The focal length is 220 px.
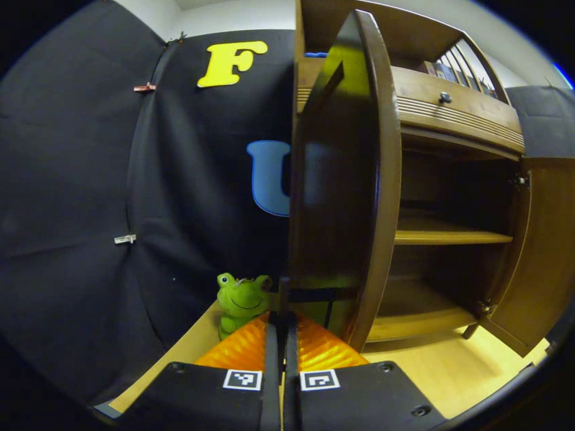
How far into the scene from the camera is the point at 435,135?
1.021ft

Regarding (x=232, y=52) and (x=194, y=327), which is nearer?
(x=194, y=327)

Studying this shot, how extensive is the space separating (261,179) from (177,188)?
0.34m

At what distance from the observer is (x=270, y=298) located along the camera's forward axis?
1.792ft

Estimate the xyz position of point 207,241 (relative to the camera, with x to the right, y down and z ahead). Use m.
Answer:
(-0.323, 0.122, 0.838)

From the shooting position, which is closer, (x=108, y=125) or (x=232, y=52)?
(x=108, y=125)

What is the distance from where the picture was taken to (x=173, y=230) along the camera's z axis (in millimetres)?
810

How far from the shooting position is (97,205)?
544 millimetres

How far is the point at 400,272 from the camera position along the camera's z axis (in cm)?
70.6

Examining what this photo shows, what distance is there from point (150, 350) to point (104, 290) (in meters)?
0.47

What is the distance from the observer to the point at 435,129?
0.31 meters

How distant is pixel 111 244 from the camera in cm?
61.4

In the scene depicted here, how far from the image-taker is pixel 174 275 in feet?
2.79

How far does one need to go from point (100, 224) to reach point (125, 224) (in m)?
0.13

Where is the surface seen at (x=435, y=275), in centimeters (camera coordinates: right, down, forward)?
(57.2, 26.2, 67.2)

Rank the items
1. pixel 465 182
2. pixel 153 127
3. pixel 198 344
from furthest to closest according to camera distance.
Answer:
1. pixel 153 127
2. pixel 465 182
3. pixel 198 344

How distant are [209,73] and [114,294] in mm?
1099

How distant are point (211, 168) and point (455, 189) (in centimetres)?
92.9

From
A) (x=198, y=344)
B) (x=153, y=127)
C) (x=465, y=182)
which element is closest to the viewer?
(x=198, y=344)

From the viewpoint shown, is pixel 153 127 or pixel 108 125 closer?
pixel 108 125

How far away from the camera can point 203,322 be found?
55.7 centimetres

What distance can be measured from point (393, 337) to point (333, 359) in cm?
47.9

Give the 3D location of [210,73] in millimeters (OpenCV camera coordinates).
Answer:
(-323, -684, 700)
